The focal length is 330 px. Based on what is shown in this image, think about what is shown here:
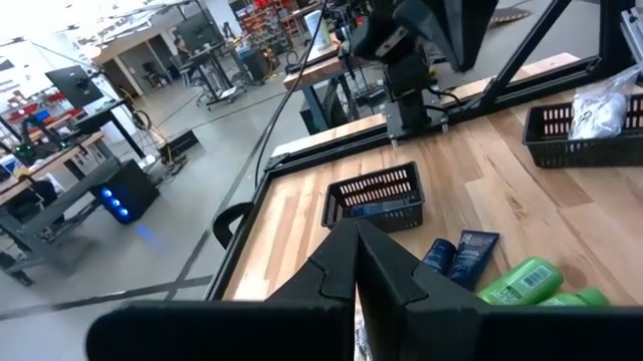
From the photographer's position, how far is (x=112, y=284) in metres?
2.496

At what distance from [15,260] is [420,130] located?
3.983 meters

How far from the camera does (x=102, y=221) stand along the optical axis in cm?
369.6

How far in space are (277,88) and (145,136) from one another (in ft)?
7.439

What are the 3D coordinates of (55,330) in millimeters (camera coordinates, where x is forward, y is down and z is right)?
(2270, 1037, -1890)

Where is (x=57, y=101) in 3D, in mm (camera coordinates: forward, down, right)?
(3655, -932, -3023)

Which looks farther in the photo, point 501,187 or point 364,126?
point 364,126

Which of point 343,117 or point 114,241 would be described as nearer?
point 343,117

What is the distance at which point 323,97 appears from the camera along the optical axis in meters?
2.127

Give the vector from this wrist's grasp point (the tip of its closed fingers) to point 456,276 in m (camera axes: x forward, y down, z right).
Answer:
(0.263, 0.088, 0.143)

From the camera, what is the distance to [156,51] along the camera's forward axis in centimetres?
541.9

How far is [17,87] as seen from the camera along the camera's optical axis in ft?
11.821

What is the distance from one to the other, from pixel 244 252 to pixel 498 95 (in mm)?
590

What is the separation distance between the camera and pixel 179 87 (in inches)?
240.32

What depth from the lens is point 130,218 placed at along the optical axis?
3.327m

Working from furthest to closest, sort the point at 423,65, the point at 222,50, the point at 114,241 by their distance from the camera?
the point at 222,50 > the point at 114,241 > the point at 423,65

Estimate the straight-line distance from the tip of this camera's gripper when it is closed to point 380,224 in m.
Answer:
0.384

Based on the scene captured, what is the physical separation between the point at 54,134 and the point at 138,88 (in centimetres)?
229.9

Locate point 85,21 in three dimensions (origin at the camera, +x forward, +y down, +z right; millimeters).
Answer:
(4532, -2288, -3353)

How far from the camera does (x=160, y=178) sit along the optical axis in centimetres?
399.1

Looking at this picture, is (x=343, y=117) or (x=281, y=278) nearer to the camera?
(x=281, y=278)

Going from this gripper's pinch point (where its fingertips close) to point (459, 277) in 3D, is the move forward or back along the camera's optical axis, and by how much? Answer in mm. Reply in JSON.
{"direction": "forward", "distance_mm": 261}

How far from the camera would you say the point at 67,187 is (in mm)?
3549

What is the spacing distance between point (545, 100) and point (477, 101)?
0.395ft

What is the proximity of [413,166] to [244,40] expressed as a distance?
590.1 centimetres

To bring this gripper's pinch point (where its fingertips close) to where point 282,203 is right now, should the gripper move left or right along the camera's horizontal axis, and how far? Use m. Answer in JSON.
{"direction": "left", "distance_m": 0.099}

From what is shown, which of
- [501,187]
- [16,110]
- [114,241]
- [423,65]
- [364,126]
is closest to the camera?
[501,187]
